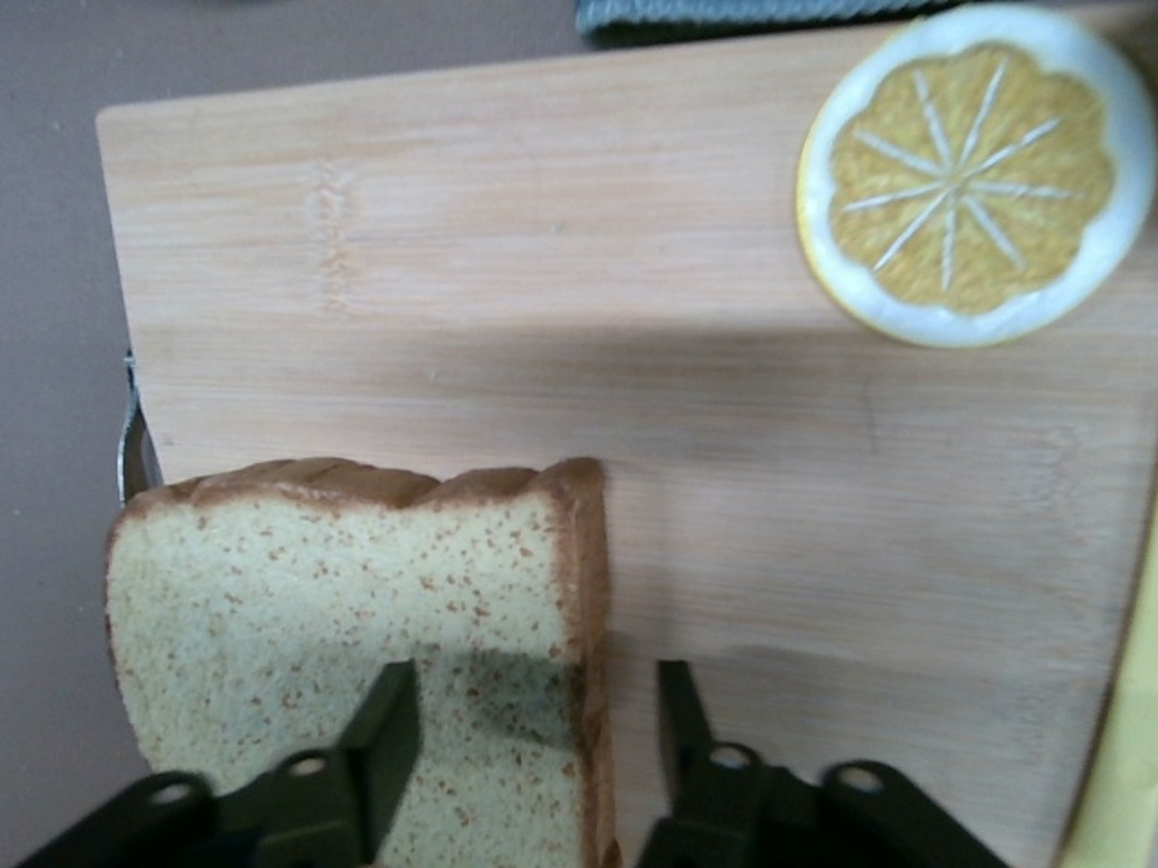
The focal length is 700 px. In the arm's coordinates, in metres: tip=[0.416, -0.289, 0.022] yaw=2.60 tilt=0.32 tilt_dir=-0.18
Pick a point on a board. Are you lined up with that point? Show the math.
Board: pixel (525, 263)
Going straight down, the gripper lands at: (537, 691)
Error right in the picture ≈ -0.005 m
Error up in the picture ≈ 0.097 m
Picture right, in the arm's axes = (cos(yaw), sin(yaw)) = (cos(2.60), sin(2.60)) = (-0.857, 0.516)
Picture up, in the arm's axes = (-sin(yaw), cos(yaw)) = (-0.516, -0.857)
Move = error right × picture right + error up × picture up = -0.005 × (-0.857, 0.516) + 0.097 × (-0.516, -0.857) = (-0.046, -0.086) m
New position = tip + move = (0.416, -0.289) + (-0.046, -0.086) = (0.370, -0.375) m
Length of the move = √((-0.046)² + (-0.086)²) = 0.098 m
Lined up (within 0.02 m)? 0.098 ≥ 0.02, so no
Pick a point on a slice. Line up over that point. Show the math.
Slice: pixel (266, 583)
Going straight down, the gripper lands at: (537, 691)
Error right in the picture ≈ -0.071 m
Error up in the picture ≈ 0.020 m
Picture right, in the arm's axes = (cos(yaw), sin(yaw)) = (cos(2.60), sin(2.60)) = (-0.857, 0.516)
Picture up, in the arm's axes = (-sin(yaw), cos(yaw)) = (-0.516, -0.857)
Move = error right × picture right + error up × picture up = -0.071 × (-0.857, 0.516) + 0.020 × (-0.516, -0.857) = (0.051, -0.054) m
New position = tip + move = (0.416, -0.289) + (0.051, -0.054) = (0.467, -0.343) m
Length of the move = √(0.051² + (-0.054)²) = 0.074 m
Lined up already (within 0.02 m)? 0.074 ≥ 0.02, so no
